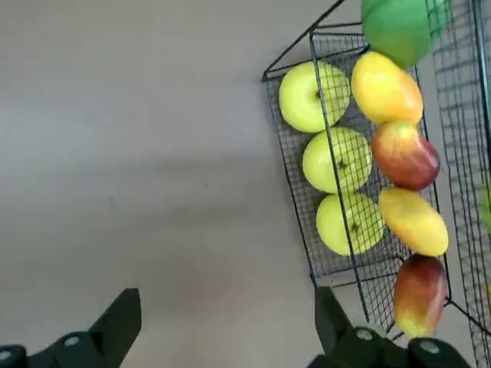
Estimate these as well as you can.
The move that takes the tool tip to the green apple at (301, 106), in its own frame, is nine centimetres right, fourteen centimetres up and thirty-one centimetres forward.
